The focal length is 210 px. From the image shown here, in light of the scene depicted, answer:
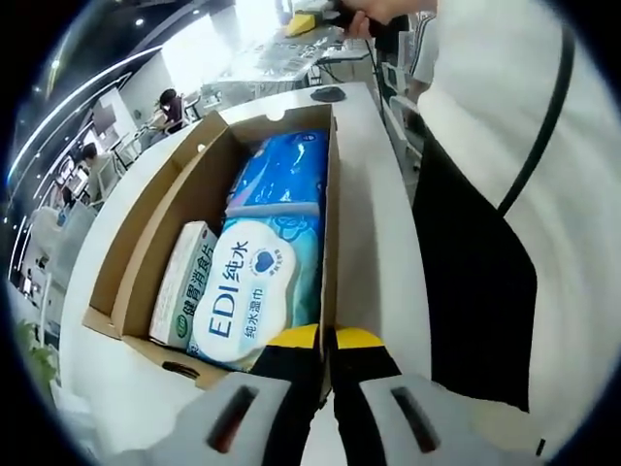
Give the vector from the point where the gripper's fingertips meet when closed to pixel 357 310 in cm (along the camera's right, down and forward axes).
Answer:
(3.5, 1.4, 4.8)

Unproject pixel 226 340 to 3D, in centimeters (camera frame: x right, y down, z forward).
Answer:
(-6.3, 6.8, 11.3)

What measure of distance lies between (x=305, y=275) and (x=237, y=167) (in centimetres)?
21.0

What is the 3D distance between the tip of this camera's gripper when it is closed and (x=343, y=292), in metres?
0.064

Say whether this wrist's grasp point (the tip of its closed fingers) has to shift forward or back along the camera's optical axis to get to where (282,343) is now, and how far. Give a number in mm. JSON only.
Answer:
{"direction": "back", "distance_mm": 35}

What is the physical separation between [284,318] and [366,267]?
0.102 m

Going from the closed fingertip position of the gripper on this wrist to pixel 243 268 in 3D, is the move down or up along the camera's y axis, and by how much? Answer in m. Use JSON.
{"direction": "up", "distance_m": 0.028}

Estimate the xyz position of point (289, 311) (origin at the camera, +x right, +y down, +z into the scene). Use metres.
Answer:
(-0.020, 0.047, 0.124)

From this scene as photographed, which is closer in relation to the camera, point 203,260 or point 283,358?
point 283,358

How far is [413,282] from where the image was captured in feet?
0.579

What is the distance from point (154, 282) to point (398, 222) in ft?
0.827

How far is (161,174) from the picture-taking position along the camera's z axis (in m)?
0.274

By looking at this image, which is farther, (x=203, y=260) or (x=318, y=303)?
(x=203, y=260)

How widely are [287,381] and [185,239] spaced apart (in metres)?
0.162

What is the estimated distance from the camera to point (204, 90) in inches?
107.27

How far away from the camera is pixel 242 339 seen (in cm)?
11.3

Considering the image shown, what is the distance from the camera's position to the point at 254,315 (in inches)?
4.77

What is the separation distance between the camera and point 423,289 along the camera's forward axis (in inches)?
6.73

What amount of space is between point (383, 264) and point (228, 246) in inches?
5.61

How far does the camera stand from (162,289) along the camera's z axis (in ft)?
0.439

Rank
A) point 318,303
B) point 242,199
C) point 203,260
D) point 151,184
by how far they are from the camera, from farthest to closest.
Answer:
point 151,184, point 242,199, point 203,260, point 318,303

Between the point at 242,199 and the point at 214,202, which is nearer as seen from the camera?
the point at 242,199

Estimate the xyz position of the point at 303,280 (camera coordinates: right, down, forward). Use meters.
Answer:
(-0.013, 0.030, 0.141)

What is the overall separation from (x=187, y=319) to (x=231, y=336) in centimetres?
5.7

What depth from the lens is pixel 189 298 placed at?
14.4 centimetres

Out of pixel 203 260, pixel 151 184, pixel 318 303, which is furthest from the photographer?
pixel 151 184

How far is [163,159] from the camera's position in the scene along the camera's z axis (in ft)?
1.696
